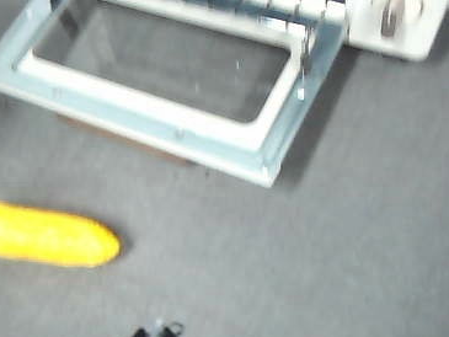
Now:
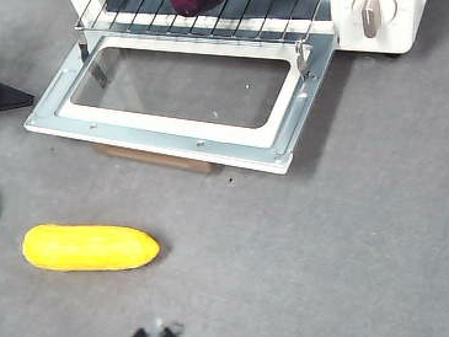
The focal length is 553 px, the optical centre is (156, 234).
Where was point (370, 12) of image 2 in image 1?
[393, 13]
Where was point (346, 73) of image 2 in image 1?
[349, 67]
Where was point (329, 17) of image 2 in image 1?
[342, 0]
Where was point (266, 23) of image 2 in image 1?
[273, 1]
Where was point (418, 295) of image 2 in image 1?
out of view
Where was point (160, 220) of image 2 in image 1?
[123, 211]
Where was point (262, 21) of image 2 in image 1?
out of view
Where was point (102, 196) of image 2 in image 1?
[61, 171]
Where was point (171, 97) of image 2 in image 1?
[150, 63]
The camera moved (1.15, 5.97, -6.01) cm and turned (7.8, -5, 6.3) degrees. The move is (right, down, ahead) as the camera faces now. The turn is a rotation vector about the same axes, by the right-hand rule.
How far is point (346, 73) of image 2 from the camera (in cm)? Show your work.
Match in image 1: (349, 67)
Lens distortion: small
Without the rotation = (349, 67) rotated by (-7.8, 5, -6.3) degrees = (382, 120)
Disparity in y = 120 - 73 = 47 px
Pixels from centre = 120 - 234 = -114 px
Depth = (focal length × move down - pixels from centre × move ahead) / disparity = (553 × 5.97 - (-114) × (-6.01)) / 47 = (3301.41 - 685.14) / 47 = 2616.27 / 47 = 55.7 cm
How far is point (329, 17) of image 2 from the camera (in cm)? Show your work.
Match in image 1: (342, 0)
Lens distortion: small
Without the rotation = (342, 0) rotated by (-7.8, 5, -6.3) degrees = (364, 58)
Disparity in y = 58 - 17 = 41 px
Pixels from centre = 58 - 234 = -176 px
Depth = (focal length × move down - pixels from centre × move ahead) / disparity = (553 × 5.97 - (-176) × (-6.01)) / 41 = (3301.41 - 1057.76) / 41 = 2243.65 / 41 = 54.7 cm
